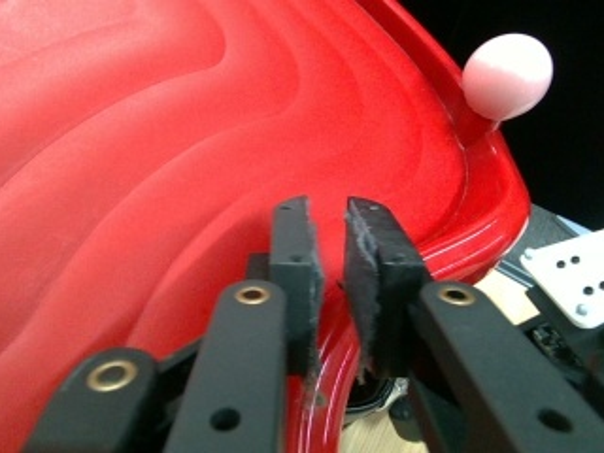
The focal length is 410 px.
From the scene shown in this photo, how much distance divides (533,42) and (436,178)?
6.0cm

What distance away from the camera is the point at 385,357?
83 mm

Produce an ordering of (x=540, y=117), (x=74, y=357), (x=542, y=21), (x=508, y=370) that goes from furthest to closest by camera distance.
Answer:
(x=540, y=117) → (x=542, y=21) → (x=74, y=357) → (x=508, y=370)

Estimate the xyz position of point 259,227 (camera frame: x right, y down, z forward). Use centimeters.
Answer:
(-1.4, 0.0, 13.2)

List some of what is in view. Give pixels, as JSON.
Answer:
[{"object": "red lid", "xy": [121, 170]}]

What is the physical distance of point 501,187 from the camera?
0.500 feet

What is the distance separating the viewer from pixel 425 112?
179 mm

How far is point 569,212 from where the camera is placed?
1.20 meters

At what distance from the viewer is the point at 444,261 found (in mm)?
125

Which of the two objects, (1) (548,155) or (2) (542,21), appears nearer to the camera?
(2) (542,21)

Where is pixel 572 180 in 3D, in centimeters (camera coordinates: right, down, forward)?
(73.0, -12.5, 112.6)

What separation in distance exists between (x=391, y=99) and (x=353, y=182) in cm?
4.9

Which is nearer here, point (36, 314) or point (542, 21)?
point (36, 314)

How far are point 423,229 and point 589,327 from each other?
0.12 m

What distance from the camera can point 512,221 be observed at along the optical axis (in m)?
0.14

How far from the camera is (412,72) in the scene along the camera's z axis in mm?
187

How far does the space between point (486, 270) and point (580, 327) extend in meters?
0.11

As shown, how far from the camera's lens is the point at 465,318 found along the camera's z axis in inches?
2.55
